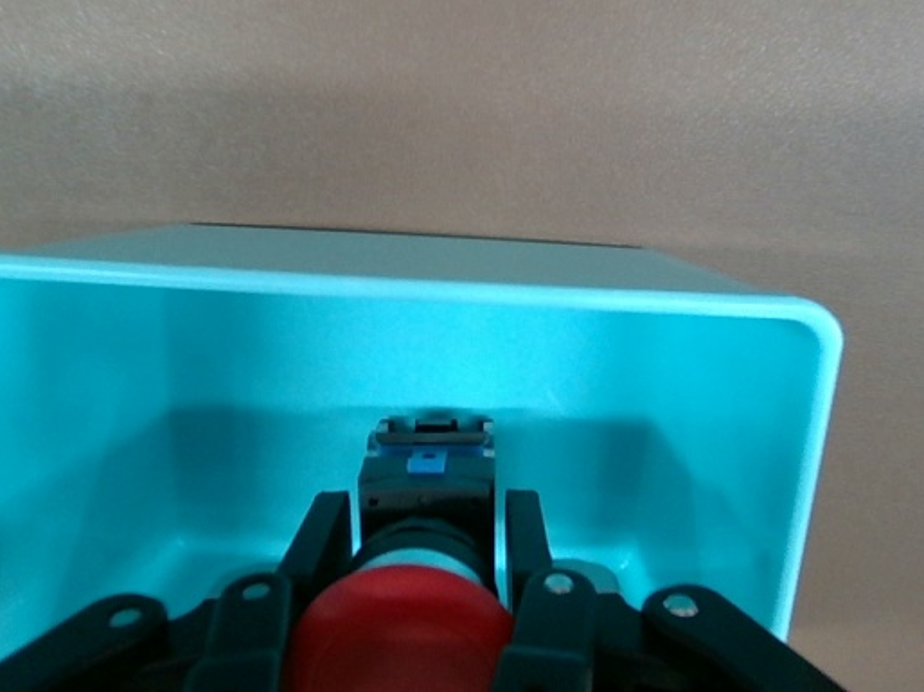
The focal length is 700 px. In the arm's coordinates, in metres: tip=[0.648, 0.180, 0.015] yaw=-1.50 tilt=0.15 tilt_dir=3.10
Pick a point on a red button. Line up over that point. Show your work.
Red button: at (401, 633)
Where the gripper would land: (435, 472)
Error right in the picture: about 0.001 m
Error up in the picture: about 0.019 m (measured parallel to the ground, though from here the point appears below the landing spot)
Picture right, in the arm's axes = (cos(yaw), sin(yaw)) = (cos(-1.50), sin(-1.50)) = (0.071, -0.997)
Picture up, in the arm's axes = (-sin(yaw), cos(yaw)) = (0.997, 0.071)
Move = error right * picture right + error up * picture up = 0.001 * (0.071, -0.997) + 0.019 * (0.997, 0.071) = (0.019, 0.000) m
New position = tip + move = (0.648, 0.180) + (0.019, 0.000) = (0.667, 0.180) m
Length of the move = sqrt(0.019^2 + 0.000^2) = 0.019 m
Lined up already (within 0.02 m)? 0.019 < 0.02, so yes
